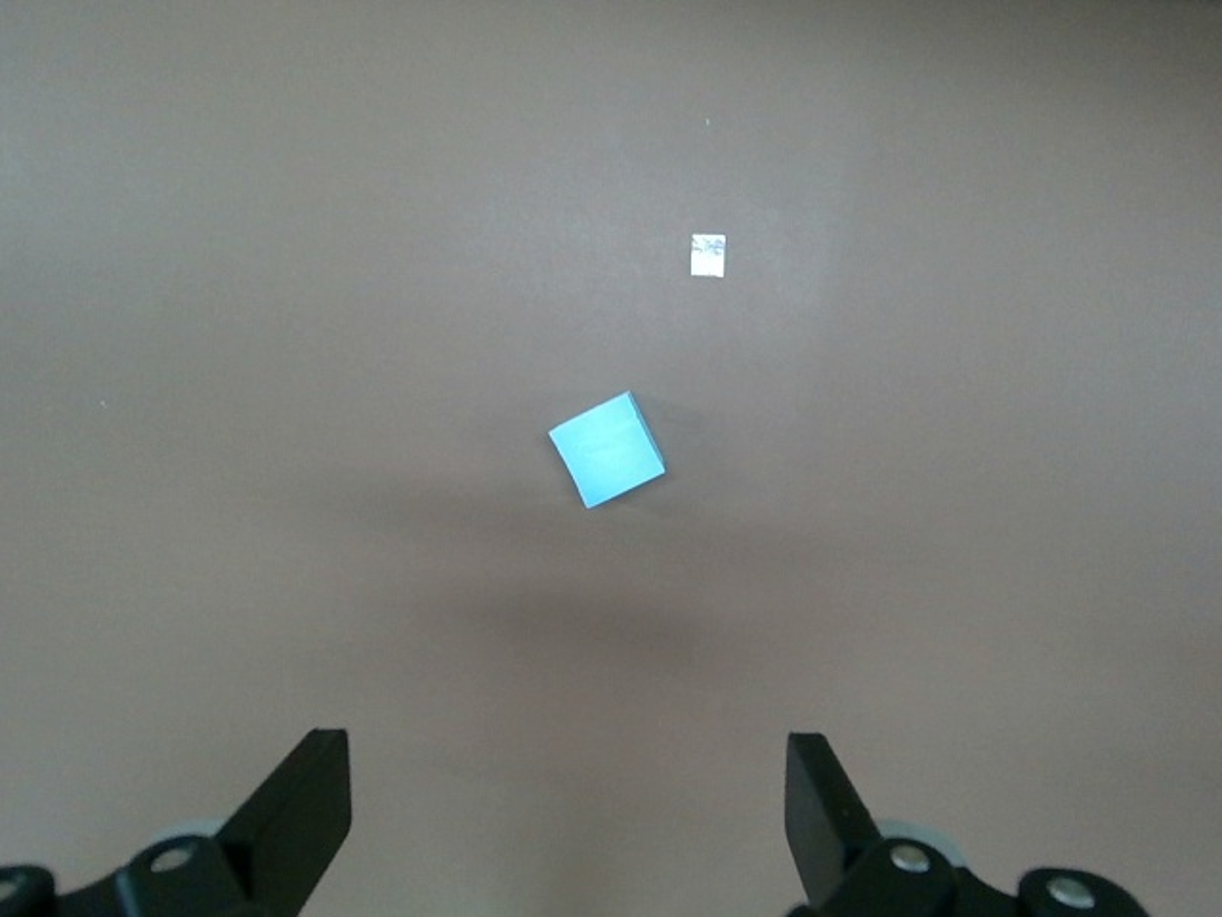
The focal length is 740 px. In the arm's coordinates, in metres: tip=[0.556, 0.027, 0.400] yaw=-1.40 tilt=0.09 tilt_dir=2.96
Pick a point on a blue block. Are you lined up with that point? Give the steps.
Blue block: pixel (608, 449)
Going straight down, the gripper lands at: (617, 469)
Gap right in the image ≈ -0.006 m
Gap up in the image ≈ 0.013 m
Image right, in the arm's axes = (cos(yaw), sin(yaw)) = (cos(-1.40), sin(-1.40)) = (0.170, -0.985)
Image up, in the arm's axes = (-sin(yaw), cos(yaw)) = (0.985, 0.170)
Move = gap right × image right + gap up × image up = -0.006 × (0.170, -0.985) + 0.013 × (0.985, 0.170) = (0.012, 0.008) m
Goal = tip + move = (0.556, 0.027) + (0.012, 0.008) = (0.568, 0.035) m
Length of the move = √(0.012² + 0.008²) = 0.014 m
Lined up (within 0.02 m)? 0.014 < 0.02, so yes
